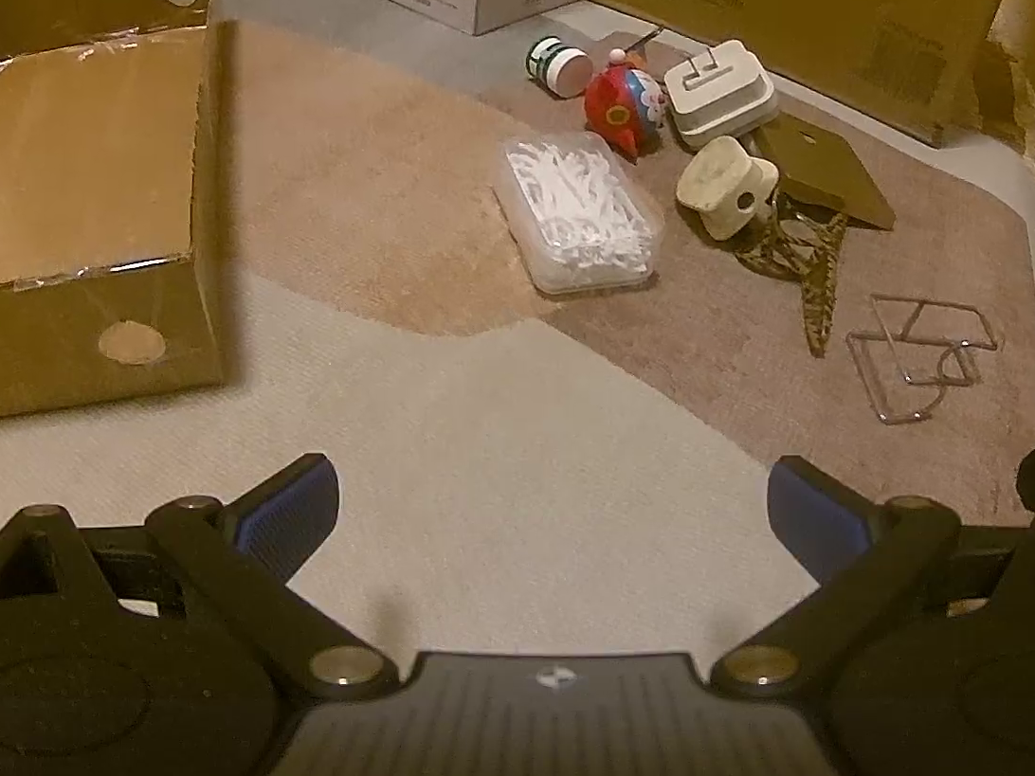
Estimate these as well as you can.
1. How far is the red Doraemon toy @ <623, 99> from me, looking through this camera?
0.373 metres
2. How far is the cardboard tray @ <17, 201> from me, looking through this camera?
0.288 metres
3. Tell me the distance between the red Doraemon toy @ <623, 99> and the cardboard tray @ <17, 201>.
0.333 metres
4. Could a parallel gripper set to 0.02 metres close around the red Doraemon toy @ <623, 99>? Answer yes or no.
no
